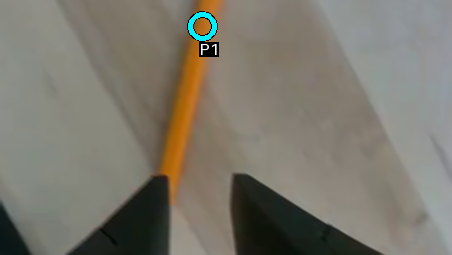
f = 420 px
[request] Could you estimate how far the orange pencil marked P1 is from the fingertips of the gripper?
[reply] 59 mm
